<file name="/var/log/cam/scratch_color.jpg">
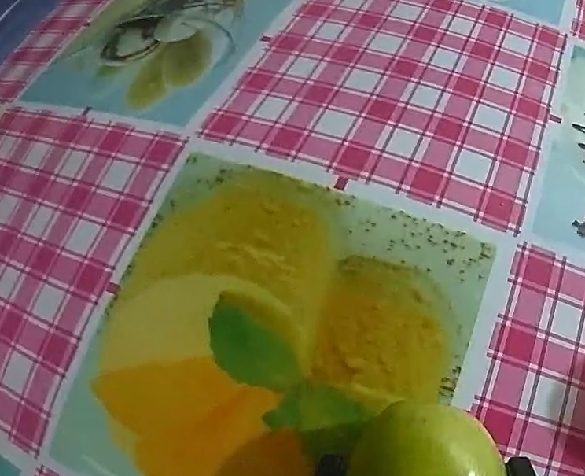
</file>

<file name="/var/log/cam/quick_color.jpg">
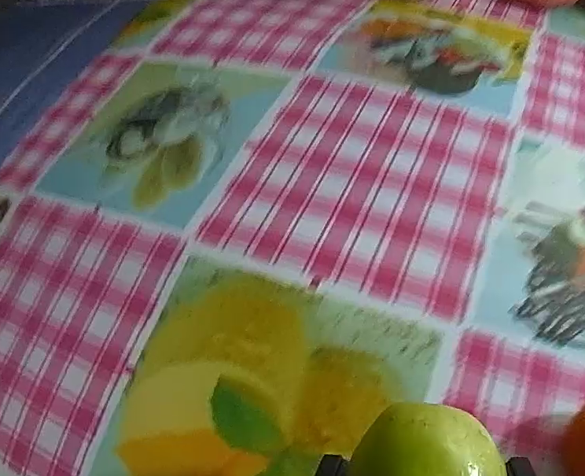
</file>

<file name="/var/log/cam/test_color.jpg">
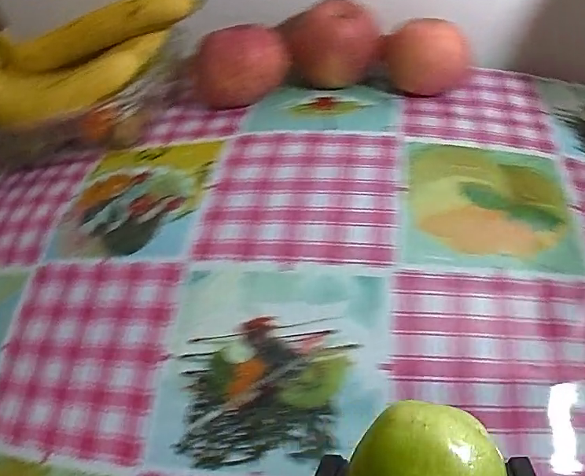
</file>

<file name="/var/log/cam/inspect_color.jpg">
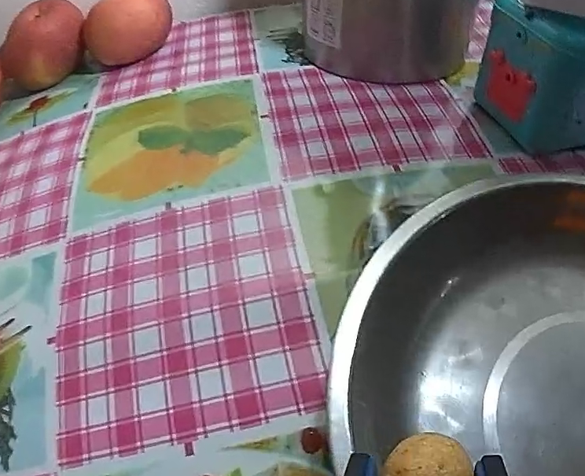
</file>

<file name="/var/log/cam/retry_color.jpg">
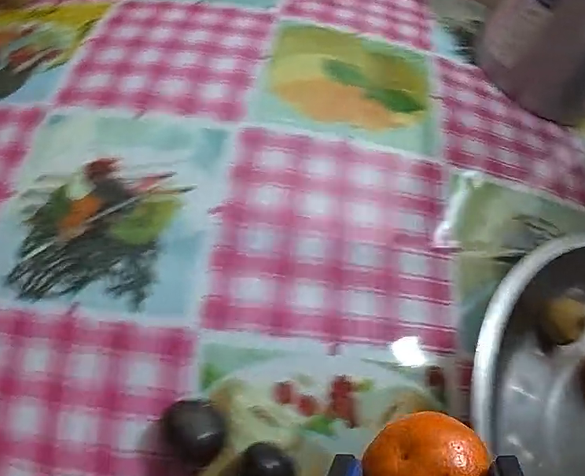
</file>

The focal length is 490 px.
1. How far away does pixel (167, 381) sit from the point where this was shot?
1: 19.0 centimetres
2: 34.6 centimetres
1
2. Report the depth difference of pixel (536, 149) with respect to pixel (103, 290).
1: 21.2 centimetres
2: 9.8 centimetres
2
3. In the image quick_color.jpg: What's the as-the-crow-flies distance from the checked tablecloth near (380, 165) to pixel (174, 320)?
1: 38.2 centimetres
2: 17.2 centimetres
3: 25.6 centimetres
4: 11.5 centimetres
4
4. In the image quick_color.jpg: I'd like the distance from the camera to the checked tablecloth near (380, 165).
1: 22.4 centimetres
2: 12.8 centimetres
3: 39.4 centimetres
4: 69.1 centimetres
1
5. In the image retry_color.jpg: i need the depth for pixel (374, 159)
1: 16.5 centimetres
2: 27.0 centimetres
2
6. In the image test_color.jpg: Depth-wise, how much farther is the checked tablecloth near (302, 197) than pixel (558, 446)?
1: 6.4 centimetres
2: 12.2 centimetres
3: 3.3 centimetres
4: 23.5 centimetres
2
